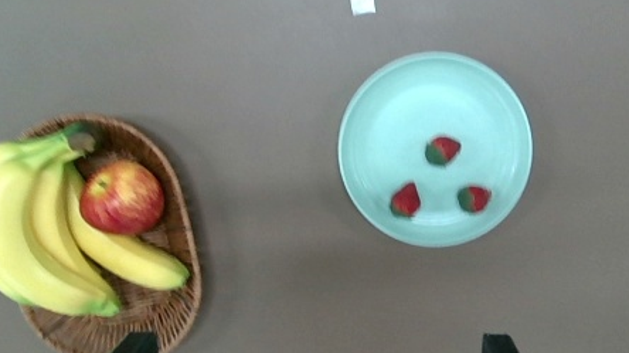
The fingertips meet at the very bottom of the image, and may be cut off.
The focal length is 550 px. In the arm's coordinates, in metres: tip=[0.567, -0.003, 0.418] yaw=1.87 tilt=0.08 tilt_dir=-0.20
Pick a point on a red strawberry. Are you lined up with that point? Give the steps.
Red strawberry: at (405, 202)
Going straight down, the gripper lands at: (361, 134)
Offset right in the image ≈ 0.045 m
Offset up in the image ≈ -0.067 m
Image right, in the arm's axes = (cos(yaw), sin(yaw)) = (cos(1.87), sin(1.87)) = (-0.295, 0.956)
Image up, in the arm's axes = (-sin(yaw), cos(yaw)) = (-0.956, -0.295)
Move = offset right · image right + offset up · image up = 0.045 · (-0.295, 0.956) + (-0.067) · (-0.956, -0.295) = (0.051, 0.063) m
Goal = tip + move = (0.567, -0.003) + (0.051, 0.063) = (0.618, 0.060) m
Length of the move = √(0.051² + 0.063²) = 0.081 m
Lined up (within 0.02 m)? 0.081 ≥ 0.02, so no
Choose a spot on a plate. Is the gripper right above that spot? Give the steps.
Plate: at (428, 95)
Going straight down, the gripper lands at: (361, 134)
Offset right in the image ≈ 0.071 m
Offset up in the image ≈ 0.040 m
Image right, in the arm's axes = (cos(yaw), sin(yaw)) = (cos(1.87), sin(1.87)) = (-0.295, 0.956)
Image up, in the arm's axes = (-sin(yaw), cos(yaw)) = (-0.956, -0.295)
Move = offset right · image right + offset up · image up = 0.071 · (-0.295, 0.956) + 0.040 · (-0.956, -0.295) = (-0.059, 0.056) m
Goal = tip + move = (0.567, -0.003) + (-0.059, 0.056) = (0.508, 0.053) m
Length of the move = √((-0.059)² + 0.056²) = 0.081 m
Lined up (within 0.02 m)? 0.081 ≥ 0.02, so no
